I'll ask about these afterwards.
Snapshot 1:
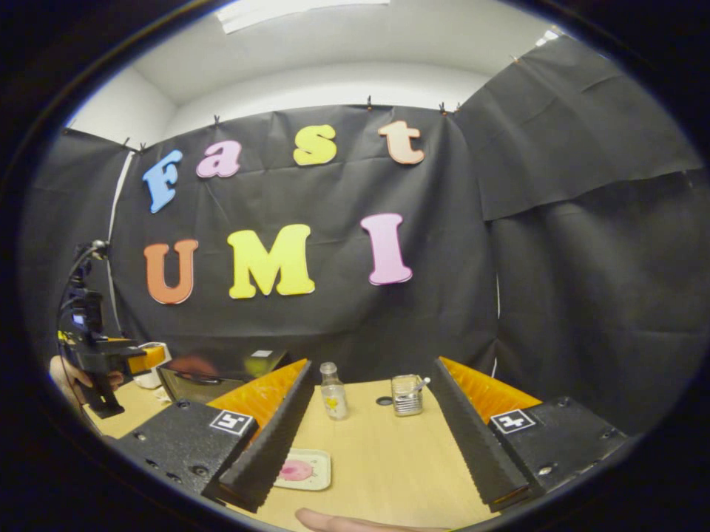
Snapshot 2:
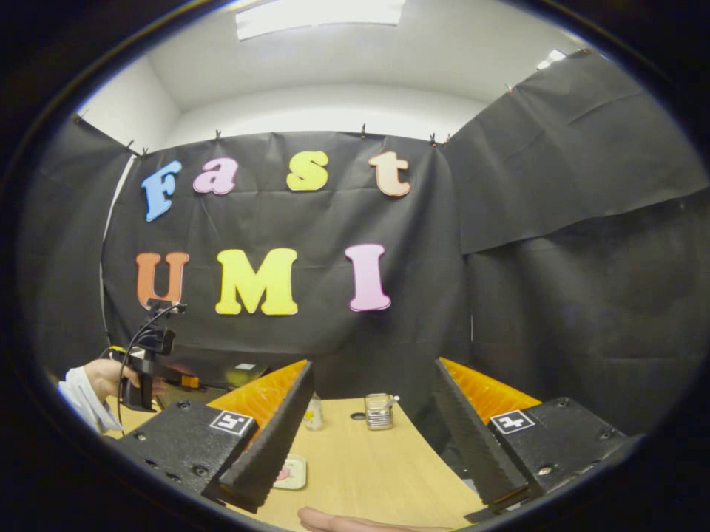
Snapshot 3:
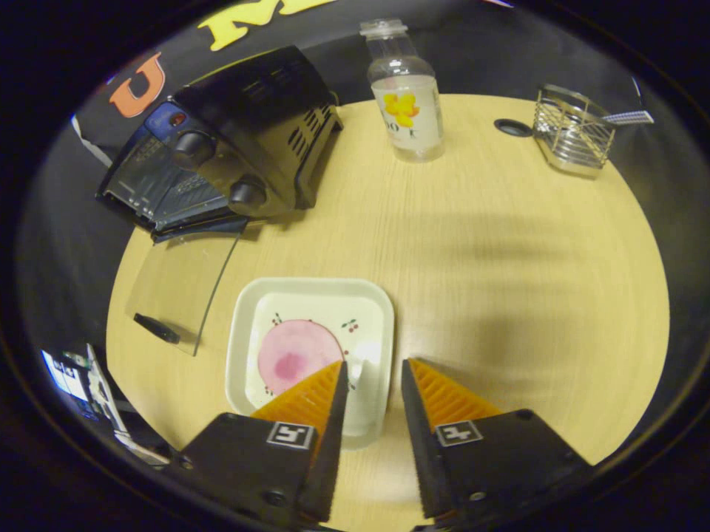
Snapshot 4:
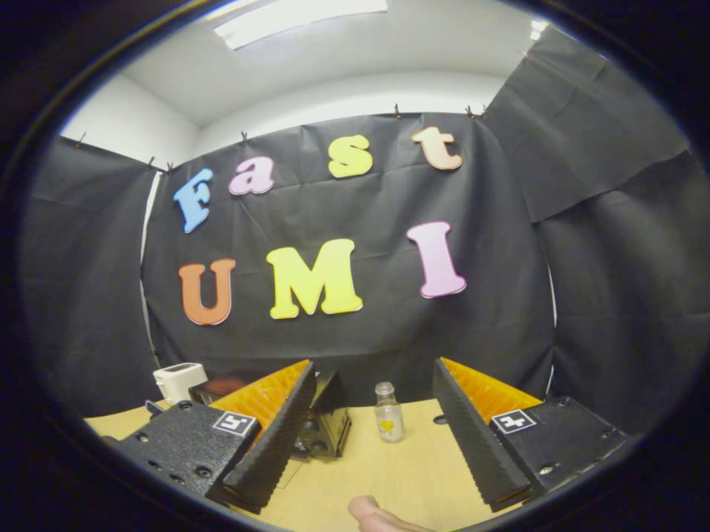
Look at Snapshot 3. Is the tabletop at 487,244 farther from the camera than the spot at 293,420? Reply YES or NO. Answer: YES
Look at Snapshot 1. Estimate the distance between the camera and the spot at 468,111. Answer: 80.8 cm
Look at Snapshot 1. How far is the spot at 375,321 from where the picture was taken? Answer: 86.2 cm
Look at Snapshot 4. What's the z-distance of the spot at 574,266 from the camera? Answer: 53.7 cm
